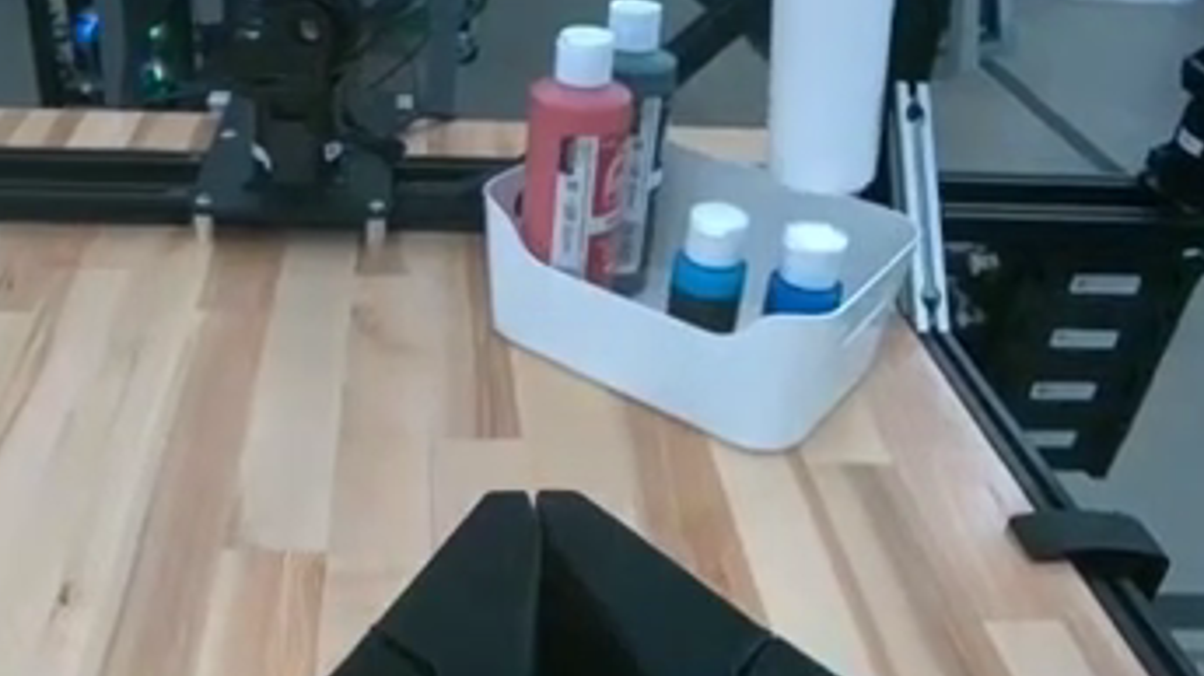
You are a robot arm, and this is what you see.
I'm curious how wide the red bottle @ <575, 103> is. Approximately 48 millimeters
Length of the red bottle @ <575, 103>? Approximately 116 millimeters
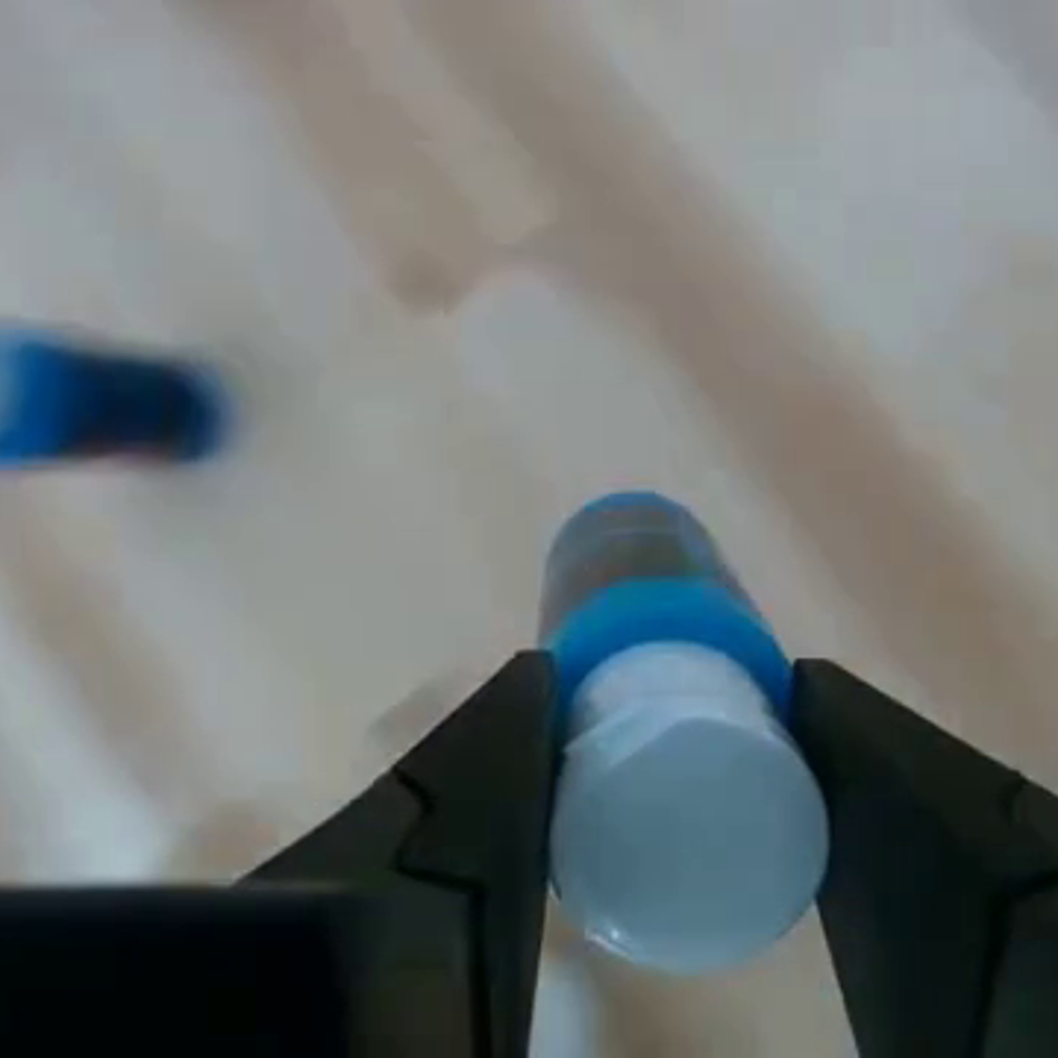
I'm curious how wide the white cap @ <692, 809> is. Approximately 24 millimeters
